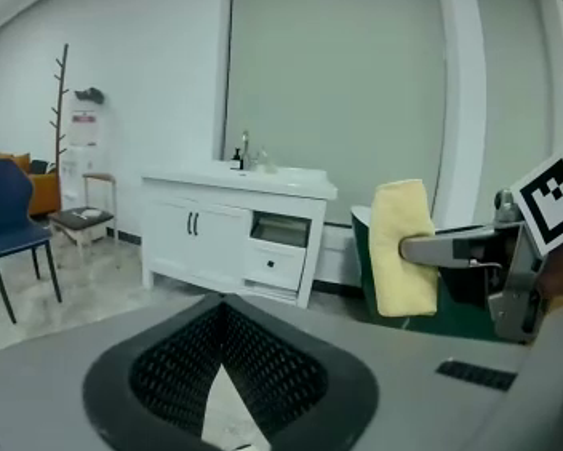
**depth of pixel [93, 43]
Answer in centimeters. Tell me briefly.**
From the lens, pixel [93, 43] is about 137.7cm away.

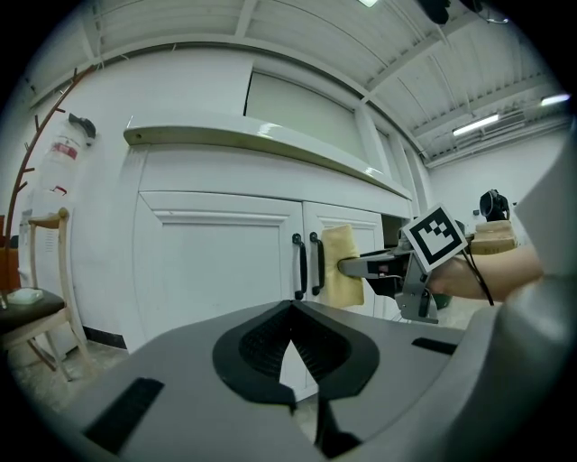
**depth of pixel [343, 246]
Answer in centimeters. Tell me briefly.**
From the lens, pixel [343, 246] is about 23.3cm away.

